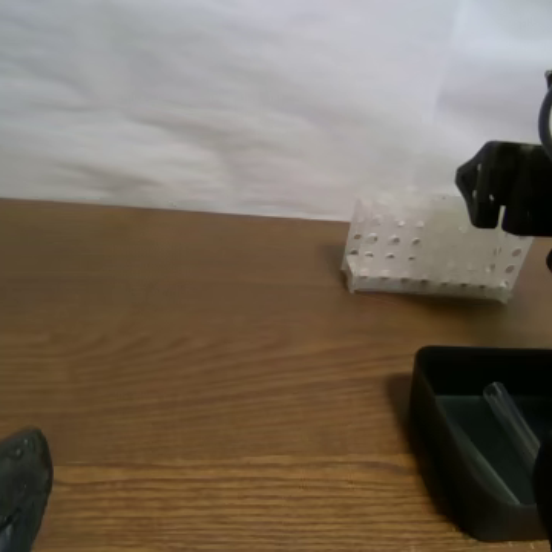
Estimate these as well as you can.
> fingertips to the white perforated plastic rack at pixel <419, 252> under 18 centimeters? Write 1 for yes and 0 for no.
0
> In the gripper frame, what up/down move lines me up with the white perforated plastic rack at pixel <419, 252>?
down 12.3 centimeters
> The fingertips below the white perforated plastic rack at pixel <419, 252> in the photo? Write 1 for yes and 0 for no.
1
